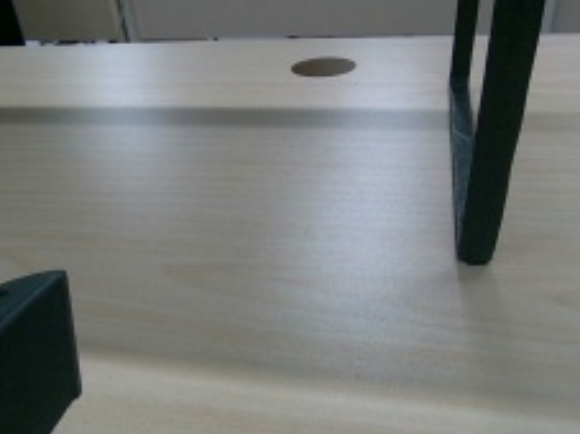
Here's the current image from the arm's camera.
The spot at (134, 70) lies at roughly 16.7 in from the camera.
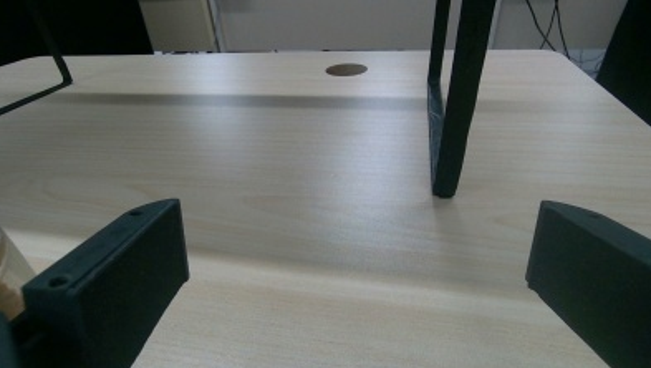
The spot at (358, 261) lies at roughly 6.3 in from the camera.
